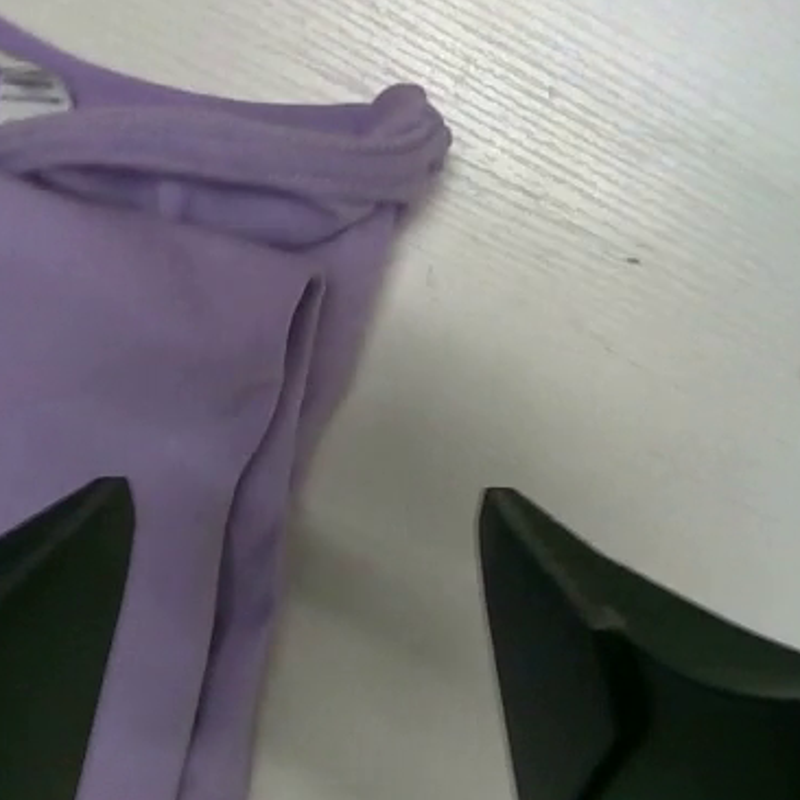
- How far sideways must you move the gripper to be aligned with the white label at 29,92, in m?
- Close to 0.078 meters left.
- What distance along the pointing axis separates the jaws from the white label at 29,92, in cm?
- About 13.0 centimeters.
